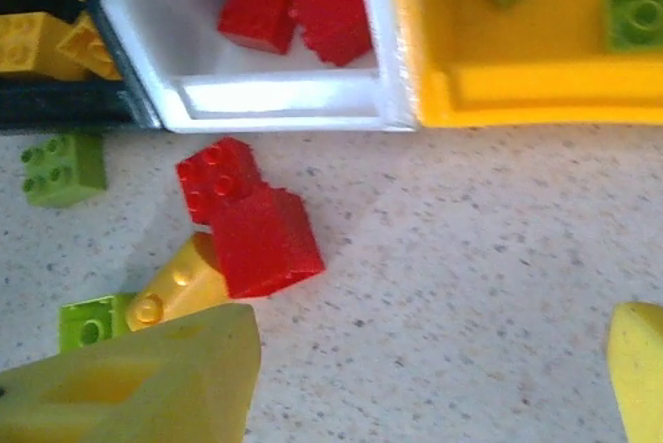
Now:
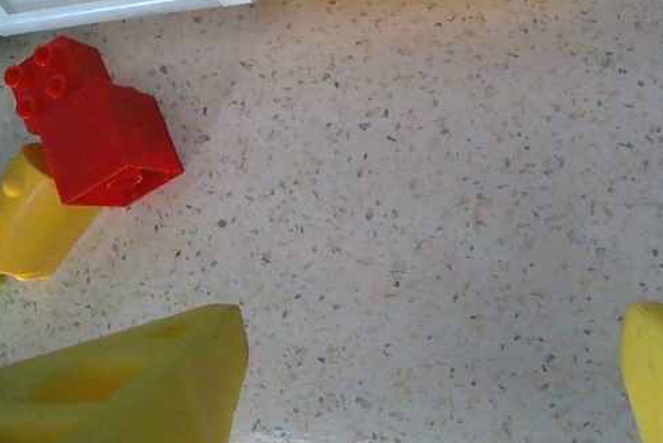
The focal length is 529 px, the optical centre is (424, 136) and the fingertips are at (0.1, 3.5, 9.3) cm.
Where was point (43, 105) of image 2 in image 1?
[210, 200]
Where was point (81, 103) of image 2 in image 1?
[249, 204]
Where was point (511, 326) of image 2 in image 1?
out of view
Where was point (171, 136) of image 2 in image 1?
[314, 235]
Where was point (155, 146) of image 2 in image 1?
[307, 247]
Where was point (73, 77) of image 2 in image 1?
[237, 177]
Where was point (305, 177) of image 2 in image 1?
[441, 289]
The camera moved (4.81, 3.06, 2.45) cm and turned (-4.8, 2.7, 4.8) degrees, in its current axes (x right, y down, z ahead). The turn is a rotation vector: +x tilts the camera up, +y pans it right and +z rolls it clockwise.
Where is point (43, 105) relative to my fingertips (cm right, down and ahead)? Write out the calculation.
Match in image 1: (210, 200)
Lens distortion: small
With the camera's turn undone = (210, 200) rotated by (4.8, -2.7, -4.8) degrees = (187, 175)
Disparity in x = 187 - 43 = 144 px
Pixels from centre = 187 - 424 = -237 px
Depth = (focal length * move right - pixels from centre * move ahead) / disparity = (529 * 4.81 - (-237) * 2.45) / 144 = (2544.49 - (-580.65)) / 144 = 3125.14 / 144 = 21.7 cm
Right of the camera ≈ -15.9 cm
Down from the camera ≈ -1.3 cm
Offset = (right, down, depth) - fingertips = (-15.9, -1.3, 21.7) - (0.1, 3.5, 9.3) = (-16.0, -4.8, 12.4) cm
Would closing now pinch that exact spot? no
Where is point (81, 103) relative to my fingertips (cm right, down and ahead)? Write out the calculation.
Match in image 1: (249, 204)
Lens distortion: small
With the camera's turn undone = (249, 204) rotated by (4.8, -2.7, -4.8) degrees = (227, 176)
Disparity in x = 227 - 81 = 146 px
Pixels from centre = 227 - 424 = -197 px
Depth = (focal length * move right - pixels from centre * move ahead) / disparity = (529 * 4.81 - (-197) * 2.45) / 146 = (2544.49 - (-482.65)) / 146 = 3027.14 / 146 = 20.7 cm
Right of the camera ≈ -13.6 cm
Down from the camera ≈ -1.3 cm
Offset = (right, down, depth) - fingertips = (-13.6, -1.3, 20.7) - (0.1, 3.5, 9.3) = (-13.7, -4.8, 11.4) cm
Would closing now pinch that exact spot? no
